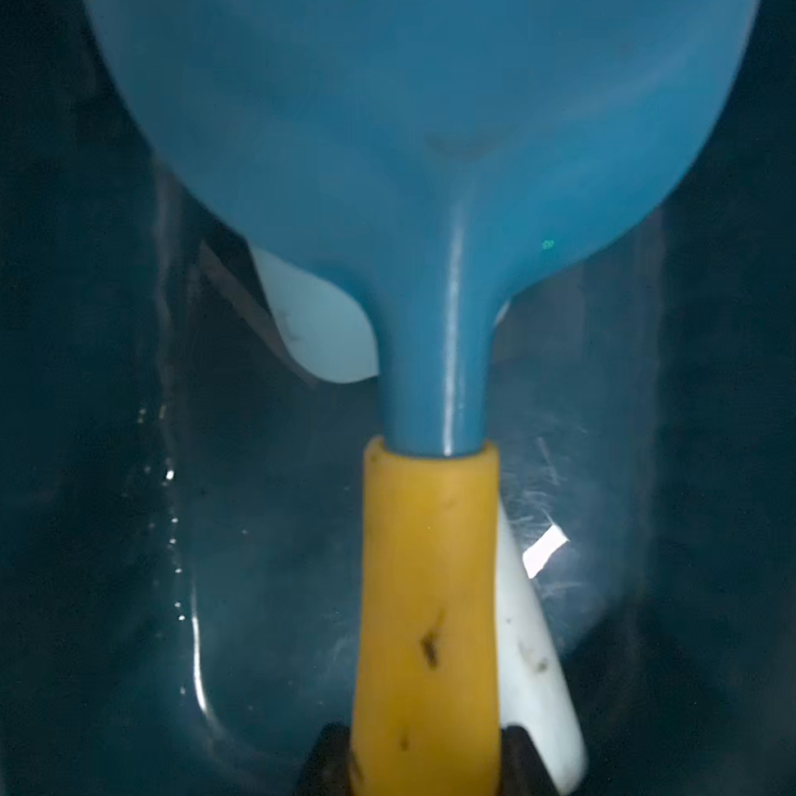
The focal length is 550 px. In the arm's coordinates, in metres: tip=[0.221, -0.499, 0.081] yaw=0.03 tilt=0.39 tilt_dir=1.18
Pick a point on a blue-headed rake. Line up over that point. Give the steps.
Blue-headed rake: pixel (419, 151)
Going straight down, the gripper lands at: (414, 750)
Error right in the picture ≈ -0.002 m
Error up in the picture ≈ 0.085 m
Picture right, in the arm's axes = (cos(yaw), sin(yaw)) = (cos(0.03), sin(0.03)) = (1.000, 0.030)
Picture up, in the arm's axes = (-sin(yaw), cos(yaw)) = (-0.030, 1.000)
Move = error right × picture right + error up × picture up = -0.002 × (1.000, 0.030) + 0.085 × (-0.030, 1.000) = (-0.005, 0.085) m
Target = tip + move = (0.221, -0.499) + (-0.005, 0.085) = (0.216, -0.414) m
Distance to move = √((-0.005)² + 0.085²) = 0.085 m
Already lined up (within 0.02 m)? 0.085 ≥ 0.02, so no
